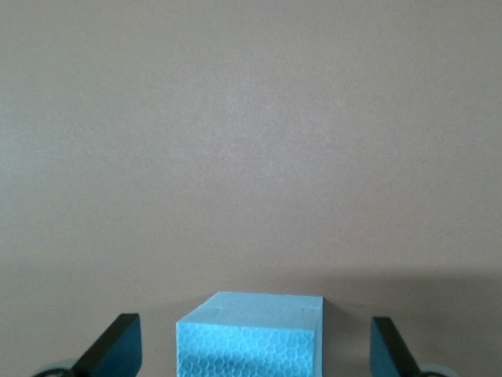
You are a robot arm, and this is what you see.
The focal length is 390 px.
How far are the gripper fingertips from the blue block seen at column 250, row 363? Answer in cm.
Estimated at 1.5 centimeters.
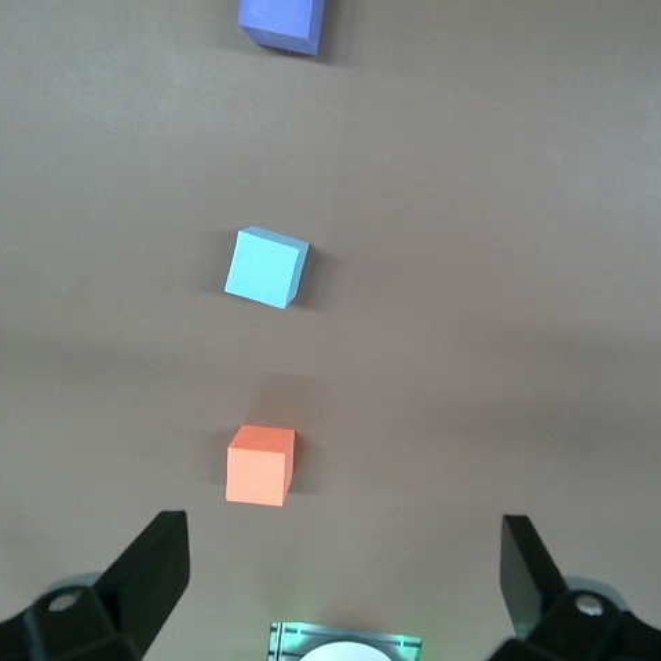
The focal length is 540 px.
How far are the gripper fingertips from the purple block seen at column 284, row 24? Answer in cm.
Estimated at 43.0 centimeters.
